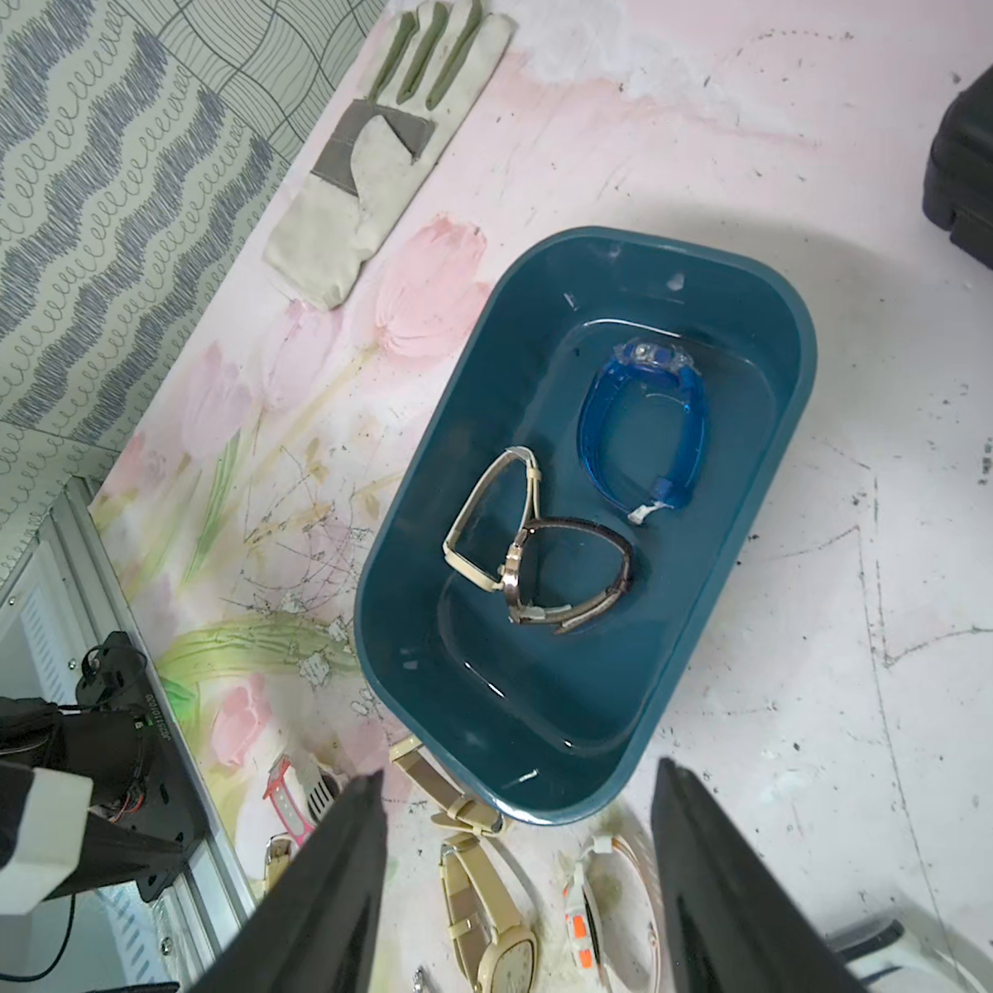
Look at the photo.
the blue watch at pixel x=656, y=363 lateral side vs the fingertips ... right
fingers to the blue watch forward along the tool axis (millimetres) ... 208
the blue watch vertical offset from gripper line, end-effector frame (millimetres) ... 16 up
